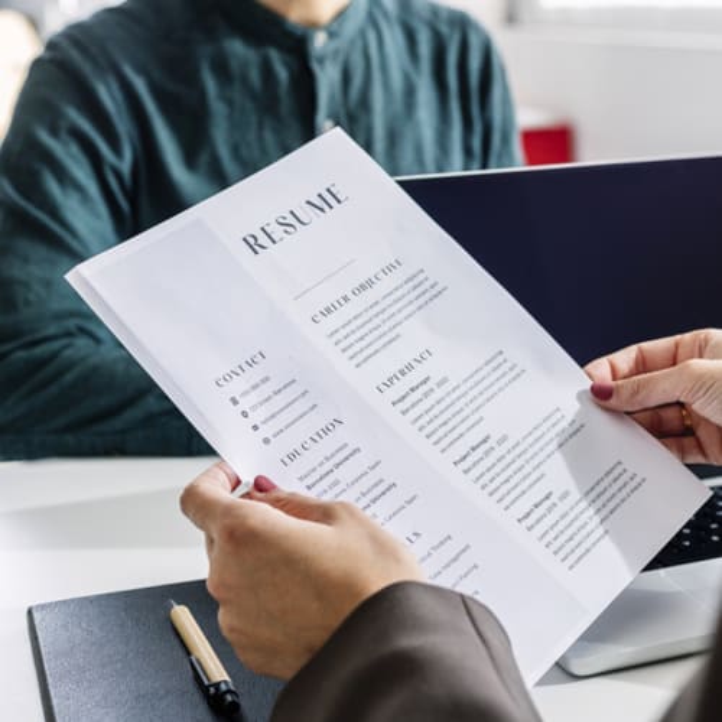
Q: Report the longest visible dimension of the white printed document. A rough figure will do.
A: Around 28 cm, longest side.
